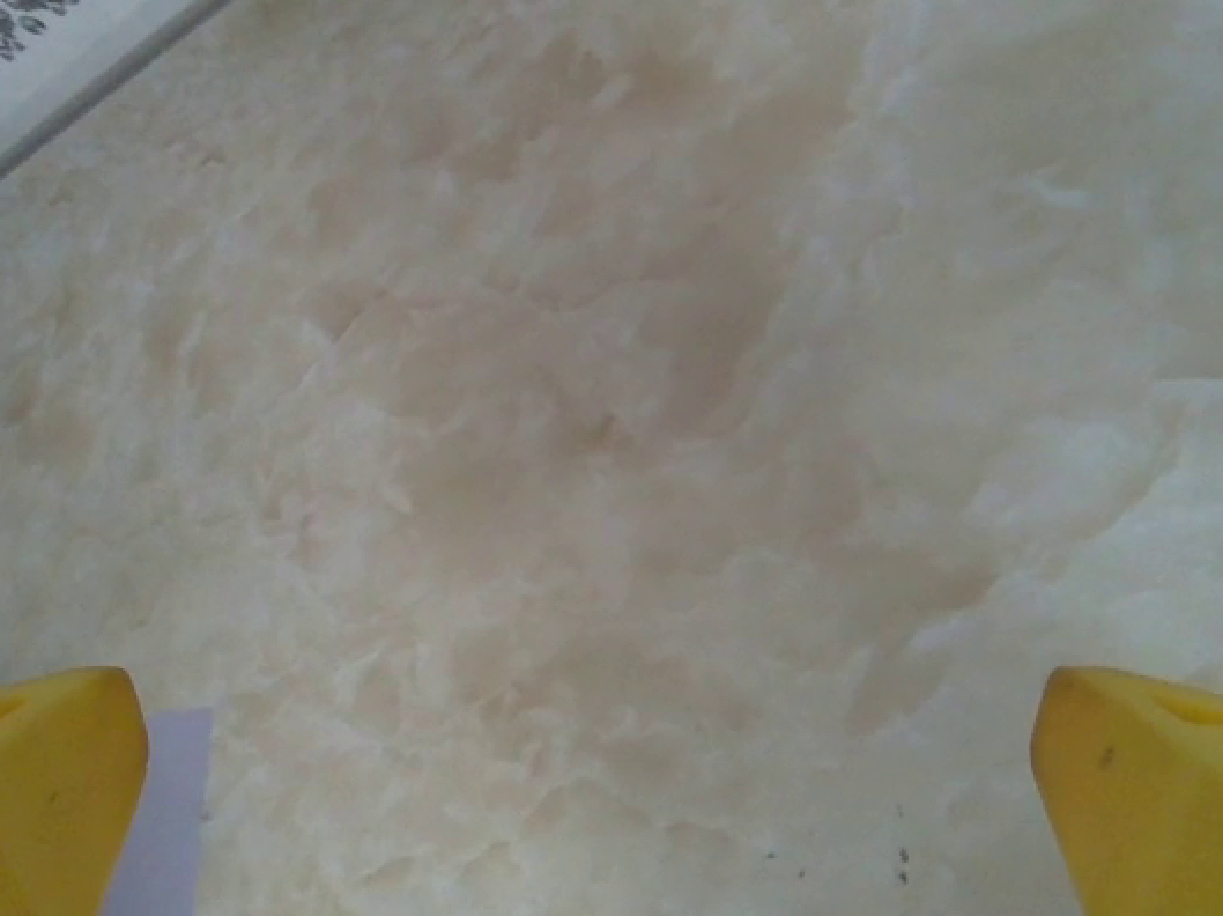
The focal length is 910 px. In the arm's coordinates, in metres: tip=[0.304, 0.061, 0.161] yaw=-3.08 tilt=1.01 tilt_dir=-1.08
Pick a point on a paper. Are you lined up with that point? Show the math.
Paper: pixel (183, 808)
Spot straight below the gripper: (948, 747)
Offset right in the picture: about -0.278 m
Offset up in the picture: about -0.016 m
Picture right, in the arm's axes = (cos(yaw), sin(yaw)) = (cos(-3.08), sin(-3.08)) = (-0.998, -0.062)
Picture up, in the arm's axes = (-sin(yaw), cos(yaw)) = (0.062, -0.998)
Move = offset right * picture right + offset up * picture up = -0.278 * (-0.998, -0.062) + (-0.016) * (0.062, -0.998) = (0.276, 0.033) m
Goal = tip + move = (0.304, 0.061) + (0.276, 0.033) = (0.580, 0.094) m
Distance to move = sqrt(0.276^2 + 0.033^2) = 0.278 m
Lined up (within 0.02 m)? 0.278 >= 0.02, so no
